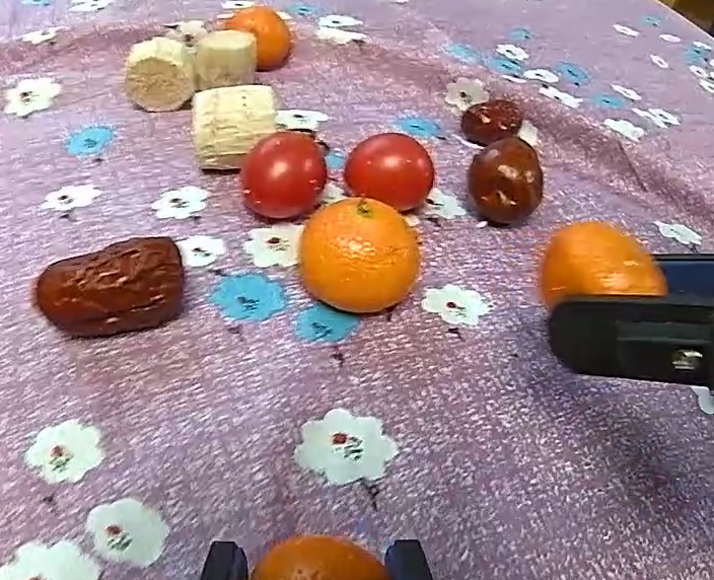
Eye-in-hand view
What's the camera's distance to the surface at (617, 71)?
389 mm.
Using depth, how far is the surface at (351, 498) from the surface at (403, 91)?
216 mm.
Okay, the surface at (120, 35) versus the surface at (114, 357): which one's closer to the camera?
The surface at (114, 357).
